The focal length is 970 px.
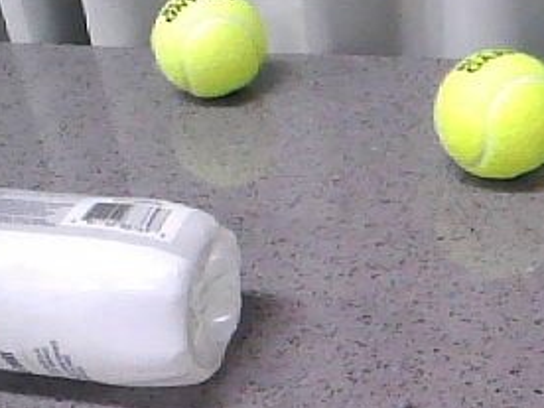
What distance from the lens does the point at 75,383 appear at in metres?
0.409

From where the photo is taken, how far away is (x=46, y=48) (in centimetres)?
72.4

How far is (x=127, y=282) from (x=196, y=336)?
0.108 feet

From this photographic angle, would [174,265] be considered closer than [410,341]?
Yes

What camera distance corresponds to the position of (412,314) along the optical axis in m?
0.419

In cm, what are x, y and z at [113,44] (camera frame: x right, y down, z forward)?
(-11.3, -11.5, 72.5)

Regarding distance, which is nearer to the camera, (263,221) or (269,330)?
(269,330)

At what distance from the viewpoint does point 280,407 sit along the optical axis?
381 mm

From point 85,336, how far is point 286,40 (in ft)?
1.177

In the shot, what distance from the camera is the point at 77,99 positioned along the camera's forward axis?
0.647 meters

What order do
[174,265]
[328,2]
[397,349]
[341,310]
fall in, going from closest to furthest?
[174,265] < [397,349] < [341,310] < [328,2]

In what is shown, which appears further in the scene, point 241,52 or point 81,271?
point 241,52

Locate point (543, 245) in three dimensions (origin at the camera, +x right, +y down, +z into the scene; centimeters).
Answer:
(12.9, 2.0, 45.2)

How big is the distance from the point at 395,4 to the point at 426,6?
0.080ft

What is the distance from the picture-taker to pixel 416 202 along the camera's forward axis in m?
0.497

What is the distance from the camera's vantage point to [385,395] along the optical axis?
1.242ft

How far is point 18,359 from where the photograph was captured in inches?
15.31

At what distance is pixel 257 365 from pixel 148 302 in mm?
66

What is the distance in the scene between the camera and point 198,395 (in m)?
0.393

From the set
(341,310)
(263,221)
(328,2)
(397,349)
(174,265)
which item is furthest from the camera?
(328,2)

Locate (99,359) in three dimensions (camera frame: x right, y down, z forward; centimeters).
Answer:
(-6.4, 5.9, 37.3)

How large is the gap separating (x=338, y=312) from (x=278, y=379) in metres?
0.048

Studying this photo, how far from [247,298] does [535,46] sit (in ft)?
1.062
